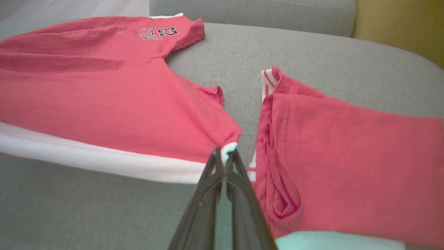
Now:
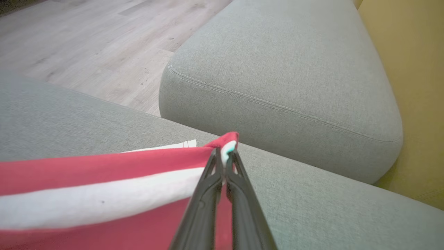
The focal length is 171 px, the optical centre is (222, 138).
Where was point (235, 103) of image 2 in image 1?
[210, 5]
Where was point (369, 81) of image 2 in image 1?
out of view
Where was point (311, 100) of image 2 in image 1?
out of view
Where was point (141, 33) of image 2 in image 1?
out of view
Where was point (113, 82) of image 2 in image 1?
hidden
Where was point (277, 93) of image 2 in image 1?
out of view
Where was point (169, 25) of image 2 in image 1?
out of view
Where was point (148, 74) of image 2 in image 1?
hidden
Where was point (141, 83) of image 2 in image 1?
hidden
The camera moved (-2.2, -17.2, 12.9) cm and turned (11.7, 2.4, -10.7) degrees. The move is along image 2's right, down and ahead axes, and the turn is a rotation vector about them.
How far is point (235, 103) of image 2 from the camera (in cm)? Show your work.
Same point in image 1: (210, 5)
Lens distortion: small
Without the rotation = (210, 5) rotated by (-11.7, -2.4, 10.7) degrees = (224, 53)
Parallax in y = 53 − 103 = -50 px
Pixels from centre = 53 − 138 = -85 px
Depth = (focal length × move down − pixels from centre × move ahead) ÷ parallax = (171 × (-17.2) − (-85) × 12.9) ÷ (-50) = (-2941.2 − (-1096.5)) ÷ (-50) = -1844.7 ÷ (-50) = 36.9 cm
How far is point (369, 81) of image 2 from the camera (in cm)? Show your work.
Same point in image 1: out of view, so can't triangulate
Estimated depth ≈ 38.1 cm
